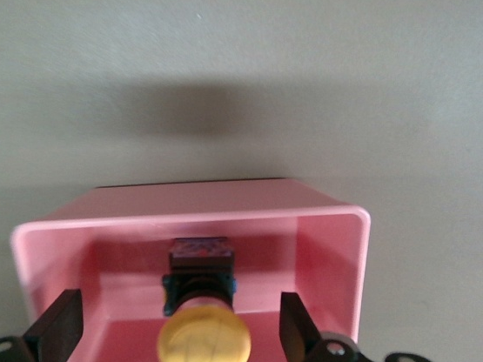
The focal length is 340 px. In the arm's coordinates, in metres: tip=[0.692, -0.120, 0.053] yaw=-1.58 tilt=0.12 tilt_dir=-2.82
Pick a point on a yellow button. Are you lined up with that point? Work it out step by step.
Yellow button: at (203, 341)
Going straight down, the gripper lands at: (184, 300)
Gap right in the picture ≈ 0.008 m
Gap up in the picture ≈ 0.000 m
Picture right, in the arm's axes = (cos(yaw), sin(yaw)) = (cos(-1.58), sin(-1.58)) = (-0.009, -1.000)
Picture up, in the arm's axes = (-sin(yaw), cos(yaw)) = (1.000, -0.009)
Move = gap right × picture right + gap up × picture up = 0.008 × (-0.009, -1.000) + 0.000 × (1.000, -0.009) = (0.000, -0.008) m
Goal = tip + move = (0.692, -0.120) + (0.000, -0.008) = (0.692, -0.128) m
Distance to move = √(0.000² + (-0.008)²) = 0.008 m
Lined up (within 0.02 m)? 0.008 < 0.02, so yes
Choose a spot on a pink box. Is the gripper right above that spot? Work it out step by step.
Pink box: at (188, 207)
Going straight down, the gripper lands at: (184, 300)
Gap right in the picture ≈ 0.003 m
Gap up in the picture ≈ 0.048 m
Picture right, in the arm's axes = (cos(yaw), sin(yaw)) = (cos(-1.58), sin(-1.58)) = (-0.009, -1.000)
Picture up, in the arm's axes = (-sin(yaw), cos(yaw)) = (1.000, -0.009)
Move = gap right × picture right + gap up × picture up = 0.003 × (-0.009, -1.000) + 0.048 × (1.000, -0.009) = (0.048, -0.003) m
Goal = tip + move = (0.692, -0.120) + (0.048, -0.003) = (0.740, -0.123) m
Distance to move = √(0.048² + (-0.003)²) = 0.048 m
Lined up (within 0.02 m)? 0.048 ≥ 0.02, so no
